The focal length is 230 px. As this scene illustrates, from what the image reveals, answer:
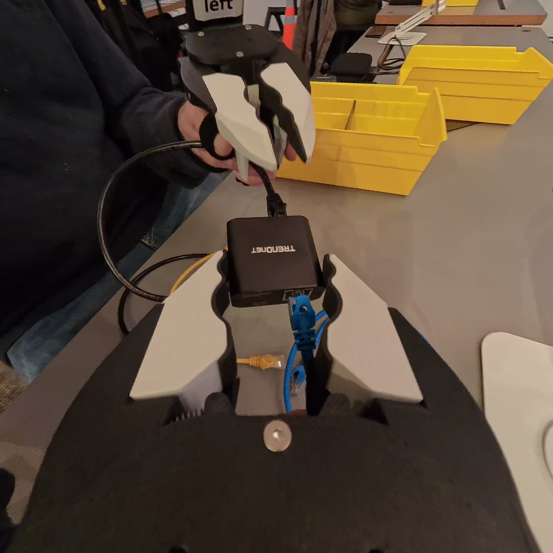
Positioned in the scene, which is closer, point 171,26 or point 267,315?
point 267,315

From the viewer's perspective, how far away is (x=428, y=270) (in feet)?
1.067

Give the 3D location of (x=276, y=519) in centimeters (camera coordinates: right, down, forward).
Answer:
(0.0, 4.1, 3.9)

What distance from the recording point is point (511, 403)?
22.6 centimetres

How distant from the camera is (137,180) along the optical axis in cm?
40.9

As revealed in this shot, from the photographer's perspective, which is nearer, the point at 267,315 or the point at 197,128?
the point at 197,128

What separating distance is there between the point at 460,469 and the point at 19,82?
17.53 inches

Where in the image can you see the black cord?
(275, 203)

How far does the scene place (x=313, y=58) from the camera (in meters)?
1.524

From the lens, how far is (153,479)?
0.043 metres

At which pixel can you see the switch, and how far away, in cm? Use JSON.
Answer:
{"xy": [269, 257], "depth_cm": 13.1}

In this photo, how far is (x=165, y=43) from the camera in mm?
2260

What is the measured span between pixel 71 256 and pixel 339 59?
1030 millimetres

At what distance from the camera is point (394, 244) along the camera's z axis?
1.165 feet

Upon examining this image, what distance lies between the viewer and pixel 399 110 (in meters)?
0.472

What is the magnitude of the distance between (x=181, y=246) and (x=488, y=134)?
71.7 centimetres

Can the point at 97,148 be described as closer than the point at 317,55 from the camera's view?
Yes

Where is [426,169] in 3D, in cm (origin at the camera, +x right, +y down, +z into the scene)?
(30.1, -21.5, 46.4)

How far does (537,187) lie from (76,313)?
2.588 feet
